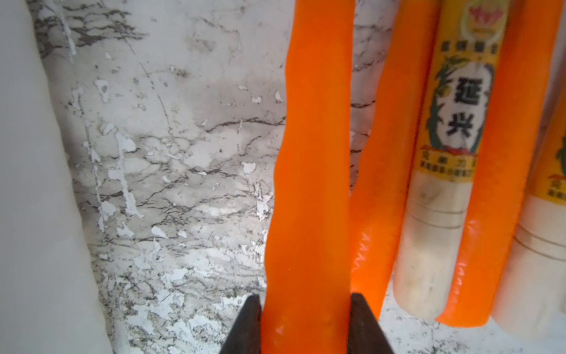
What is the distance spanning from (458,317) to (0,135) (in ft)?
0.661

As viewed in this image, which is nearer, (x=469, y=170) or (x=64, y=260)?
(x=469, y=170)

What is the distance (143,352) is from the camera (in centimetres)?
19.3

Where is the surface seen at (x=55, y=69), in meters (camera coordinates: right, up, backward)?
(-0.104, 0.046, -0.126)

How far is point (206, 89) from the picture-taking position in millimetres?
121

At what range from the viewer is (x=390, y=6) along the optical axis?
0.099m

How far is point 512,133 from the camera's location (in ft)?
0.319

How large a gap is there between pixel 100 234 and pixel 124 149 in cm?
5.4

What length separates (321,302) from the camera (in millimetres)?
81

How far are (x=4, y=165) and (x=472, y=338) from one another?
0.238 metres

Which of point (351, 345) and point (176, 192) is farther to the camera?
point (176, 192)

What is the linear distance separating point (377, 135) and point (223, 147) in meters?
0.071

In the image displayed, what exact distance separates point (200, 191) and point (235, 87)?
0.054m

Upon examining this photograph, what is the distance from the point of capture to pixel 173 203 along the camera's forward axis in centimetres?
14.6

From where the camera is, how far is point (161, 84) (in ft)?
0.402

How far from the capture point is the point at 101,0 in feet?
0.368

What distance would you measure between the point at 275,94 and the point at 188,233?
3.38 inches

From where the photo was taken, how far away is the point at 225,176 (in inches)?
5.36

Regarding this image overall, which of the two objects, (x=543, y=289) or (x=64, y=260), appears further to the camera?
(x=64, y=260)

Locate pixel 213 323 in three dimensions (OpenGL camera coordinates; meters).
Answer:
(-0.043, -0.085, -0.176)

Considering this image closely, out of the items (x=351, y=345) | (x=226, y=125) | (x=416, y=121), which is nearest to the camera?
(x=351, y=345)

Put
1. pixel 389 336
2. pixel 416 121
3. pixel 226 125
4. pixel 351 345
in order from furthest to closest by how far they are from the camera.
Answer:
pixel 389 336 > pixel 226 125 > pixel 416 121 > pixel 351 345

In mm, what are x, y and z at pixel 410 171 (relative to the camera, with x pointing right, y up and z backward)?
(54, 2, -110)
